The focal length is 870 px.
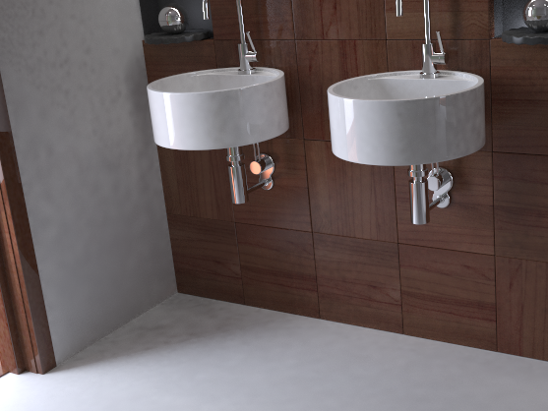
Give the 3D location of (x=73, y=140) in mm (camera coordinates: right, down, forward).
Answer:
(-639, -210, 2829)

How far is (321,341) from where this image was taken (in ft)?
9.29

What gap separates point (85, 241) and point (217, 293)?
55 centimetres

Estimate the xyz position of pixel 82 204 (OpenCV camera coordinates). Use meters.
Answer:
(-0.62, -0.01, 2.89)

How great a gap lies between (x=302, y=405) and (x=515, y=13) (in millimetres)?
1255

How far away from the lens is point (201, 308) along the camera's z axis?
3179 mm

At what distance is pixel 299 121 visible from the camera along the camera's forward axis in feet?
9.12

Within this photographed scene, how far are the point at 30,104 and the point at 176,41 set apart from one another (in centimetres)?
50

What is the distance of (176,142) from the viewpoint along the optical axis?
2.54 metres

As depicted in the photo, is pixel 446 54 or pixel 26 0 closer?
pixel 446 54

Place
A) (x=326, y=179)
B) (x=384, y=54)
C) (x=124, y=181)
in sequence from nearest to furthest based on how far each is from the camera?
(x=384, y=54) → (x=326, y=179) → (x=124, y=181)

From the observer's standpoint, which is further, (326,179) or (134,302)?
(134,302)

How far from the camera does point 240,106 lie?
97.6 inches

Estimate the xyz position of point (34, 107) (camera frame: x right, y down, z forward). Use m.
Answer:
(-0.72, -0.30, 2.69)

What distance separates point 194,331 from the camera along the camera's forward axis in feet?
9.84

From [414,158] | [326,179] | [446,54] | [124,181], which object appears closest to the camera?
[414,158]

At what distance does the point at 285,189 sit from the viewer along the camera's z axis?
2892mm

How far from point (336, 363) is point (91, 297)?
0.87 meters

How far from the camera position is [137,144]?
3073mm

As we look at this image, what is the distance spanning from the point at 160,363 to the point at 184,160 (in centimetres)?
72

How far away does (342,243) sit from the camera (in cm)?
283

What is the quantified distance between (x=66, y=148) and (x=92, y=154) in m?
0.12

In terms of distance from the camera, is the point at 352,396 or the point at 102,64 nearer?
the point at 352,396
